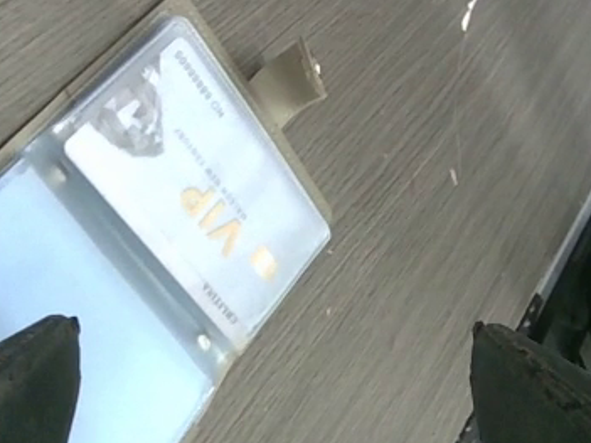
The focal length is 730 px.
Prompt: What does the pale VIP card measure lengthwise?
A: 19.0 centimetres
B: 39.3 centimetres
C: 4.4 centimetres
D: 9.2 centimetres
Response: D

